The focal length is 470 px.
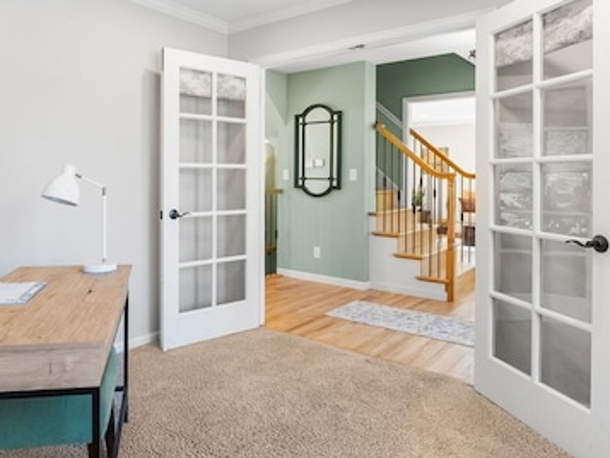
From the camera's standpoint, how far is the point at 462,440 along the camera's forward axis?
7.57ft

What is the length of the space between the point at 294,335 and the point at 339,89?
2907mm

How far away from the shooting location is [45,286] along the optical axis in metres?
1.78

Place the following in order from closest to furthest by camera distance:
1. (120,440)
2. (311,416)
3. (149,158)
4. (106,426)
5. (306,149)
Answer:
(106,426) → (120,440) → (311,416) → (149,158) → (306,149)

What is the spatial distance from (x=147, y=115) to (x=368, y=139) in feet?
8.78

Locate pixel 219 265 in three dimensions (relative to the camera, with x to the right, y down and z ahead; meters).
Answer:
(-0.66, 0.27, 3.49)

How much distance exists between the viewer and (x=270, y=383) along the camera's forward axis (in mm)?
2734

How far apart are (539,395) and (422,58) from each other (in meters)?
4.52

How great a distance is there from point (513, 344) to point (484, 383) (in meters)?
0.33

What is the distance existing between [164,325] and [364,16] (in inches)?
97.5

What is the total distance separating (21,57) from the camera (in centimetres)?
232

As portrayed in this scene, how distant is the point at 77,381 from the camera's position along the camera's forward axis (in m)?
1.23

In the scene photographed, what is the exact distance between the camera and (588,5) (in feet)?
6.70

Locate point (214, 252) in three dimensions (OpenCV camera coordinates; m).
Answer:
(-0.69, 0.16, 3.42)

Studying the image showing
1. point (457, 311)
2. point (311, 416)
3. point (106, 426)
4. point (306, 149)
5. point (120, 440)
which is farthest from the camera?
point (306, 149)

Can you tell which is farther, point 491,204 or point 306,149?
point 306,149

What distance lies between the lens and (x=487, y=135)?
8.47 feet

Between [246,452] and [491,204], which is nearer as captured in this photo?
[246,452]

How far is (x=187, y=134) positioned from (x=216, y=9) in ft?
3.28

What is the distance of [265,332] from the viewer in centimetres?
362

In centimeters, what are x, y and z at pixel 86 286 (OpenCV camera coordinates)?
(-90, 23, 182)

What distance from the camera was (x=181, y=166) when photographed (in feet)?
10.3

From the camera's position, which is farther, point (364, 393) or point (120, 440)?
point (364, 393)
